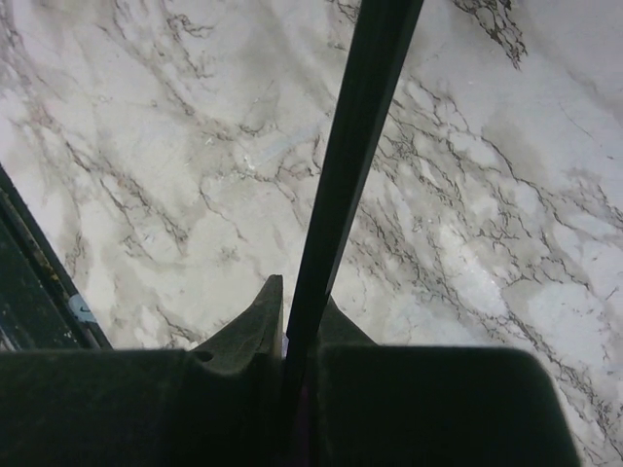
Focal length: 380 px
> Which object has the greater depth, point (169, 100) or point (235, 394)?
point (169, 100)
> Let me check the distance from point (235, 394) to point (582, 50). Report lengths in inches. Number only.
11.0
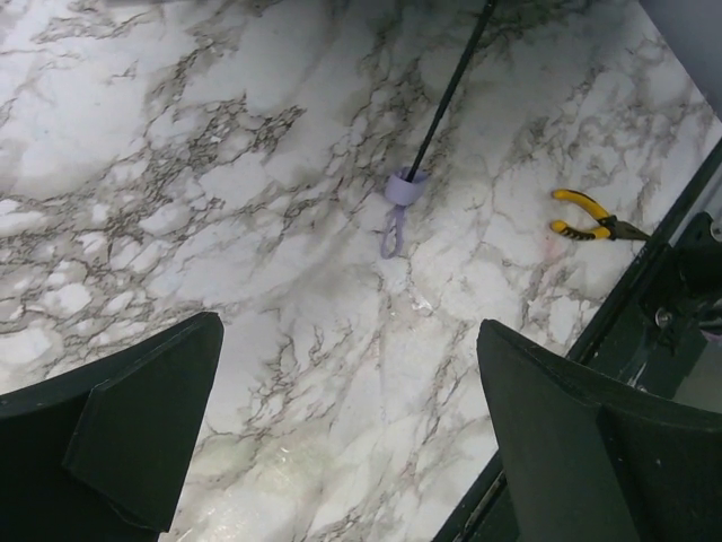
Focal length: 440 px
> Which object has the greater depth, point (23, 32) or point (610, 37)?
point (610, 37)
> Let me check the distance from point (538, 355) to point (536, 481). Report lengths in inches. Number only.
1.1
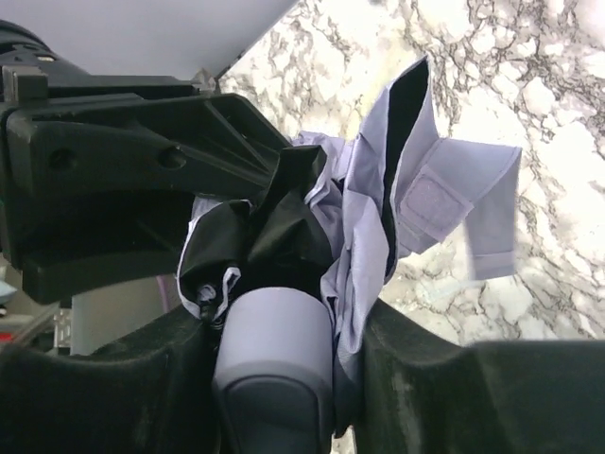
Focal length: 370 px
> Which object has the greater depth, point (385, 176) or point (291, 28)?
point (291, 28)
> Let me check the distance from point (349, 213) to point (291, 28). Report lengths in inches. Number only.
22.7
